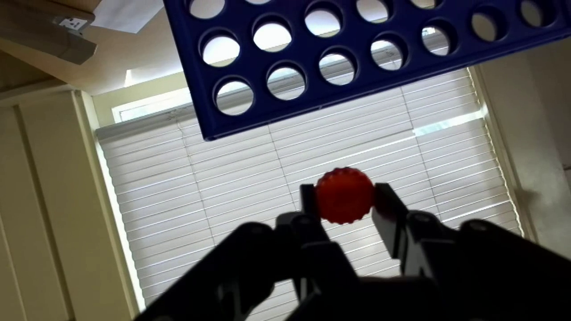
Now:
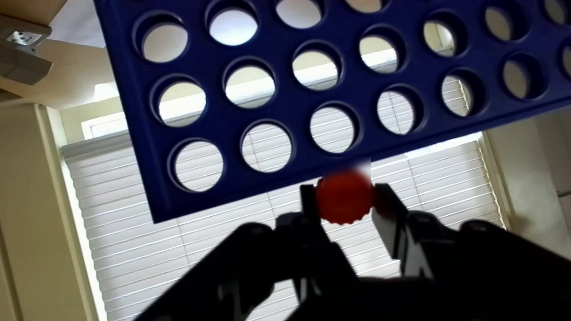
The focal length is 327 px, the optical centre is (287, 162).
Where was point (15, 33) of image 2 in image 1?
[65, 19]
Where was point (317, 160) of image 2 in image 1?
[325, 91]
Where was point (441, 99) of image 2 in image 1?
[422, 42]
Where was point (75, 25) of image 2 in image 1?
[115, 11]
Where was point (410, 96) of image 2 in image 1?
[398, 43]
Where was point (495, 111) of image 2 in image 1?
[465, 50]
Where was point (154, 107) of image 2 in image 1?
[201, 53]
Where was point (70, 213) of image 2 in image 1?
[105, 189]
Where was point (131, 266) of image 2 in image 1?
[160, 237]
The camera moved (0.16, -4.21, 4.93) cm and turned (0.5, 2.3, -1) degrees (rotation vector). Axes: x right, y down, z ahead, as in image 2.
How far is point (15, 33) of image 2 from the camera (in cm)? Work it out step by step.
In image 1: (65, 19)
Lens distortion: small
Without the rotation = (65, 19) rotated by (-0.5, -2.3, 1) degrees = (49, 14)
Shift in x = 49 − 15 = 34 px
Pixels from centre = 49 − 287 = -238 px
Depth = (focal length × move right − pixels from centre × move ahead) / shift = (327 × 0.16 − (-238) × 4.93) / 34 = (52.32 − (-1173.34)) / 34 = 1225.66 / 34 = 36.0 cm
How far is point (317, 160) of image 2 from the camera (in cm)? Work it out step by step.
In image 1: (325, 91)
Lens distortion: small
Without the rotation = (325, 91) rotated by (-0.5, -2.3, 1) degrees = (313, 95)
Shift in y = 95 − 160 = -65 px
Pixels from centre = 95 − 162 = -67 px
Depth = (focal length × move down − pixels from centre × move ahead) / shift = (327 × (-4.21) − (-67) × 4.93) / (-65) = (-1376.67 − (-330.31)) / (-65) = -1046.36 / (-65) = 16.1 cm
